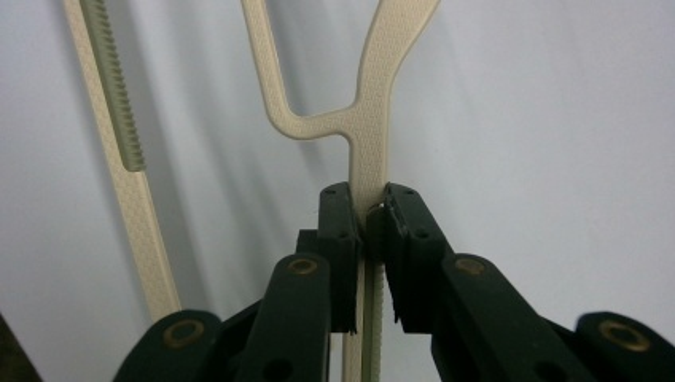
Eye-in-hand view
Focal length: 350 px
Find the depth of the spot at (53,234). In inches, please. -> 4.8 inches
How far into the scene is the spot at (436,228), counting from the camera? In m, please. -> 0.075 meters
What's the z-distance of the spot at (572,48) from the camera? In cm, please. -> 19.8 centimeters
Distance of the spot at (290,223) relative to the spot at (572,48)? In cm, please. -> 18.9 centimeters
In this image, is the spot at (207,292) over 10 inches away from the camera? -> No
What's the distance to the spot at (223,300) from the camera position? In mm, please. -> 140 millimeters
